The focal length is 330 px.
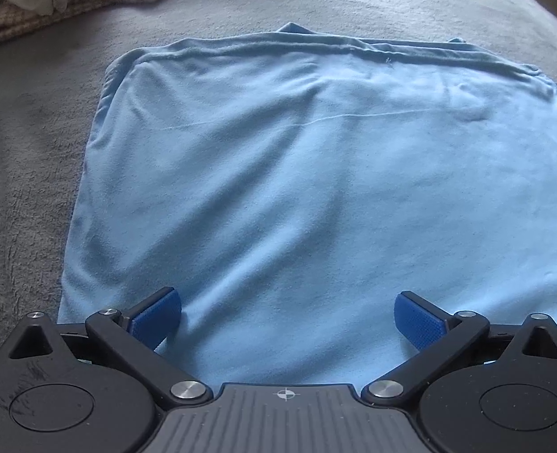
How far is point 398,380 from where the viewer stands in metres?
0.066

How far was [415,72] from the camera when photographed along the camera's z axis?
25.3 cm

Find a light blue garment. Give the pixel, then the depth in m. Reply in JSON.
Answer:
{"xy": [309, 171], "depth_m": 0.188}

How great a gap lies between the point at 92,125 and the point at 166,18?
0.535 feet

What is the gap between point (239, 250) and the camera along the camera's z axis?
0.164 meters

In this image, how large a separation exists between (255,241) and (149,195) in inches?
2.52

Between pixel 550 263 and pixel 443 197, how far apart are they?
98 mm

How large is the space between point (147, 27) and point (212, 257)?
253 millimetres

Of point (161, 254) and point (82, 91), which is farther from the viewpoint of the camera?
point (82, 91)

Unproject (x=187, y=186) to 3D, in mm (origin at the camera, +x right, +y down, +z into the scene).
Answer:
(-50, -22, 177)

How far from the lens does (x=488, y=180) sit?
20.3 centimetres

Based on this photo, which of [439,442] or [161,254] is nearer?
[439,442]

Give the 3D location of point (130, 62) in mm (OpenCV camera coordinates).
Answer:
(-118, -128, 223)

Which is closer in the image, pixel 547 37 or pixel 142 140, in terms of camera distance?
pixel 142 140

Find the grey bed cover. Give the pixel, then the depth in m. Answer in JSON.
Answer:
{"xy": [10, 171], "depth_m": 0.182}

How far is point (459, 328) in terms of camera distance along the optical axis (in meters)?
0.085

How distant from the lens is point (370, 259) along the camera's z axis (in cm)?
16.8

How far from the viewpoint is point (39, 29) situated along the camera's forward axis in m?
0.279

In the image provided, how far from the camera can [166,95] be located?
20.9 cm
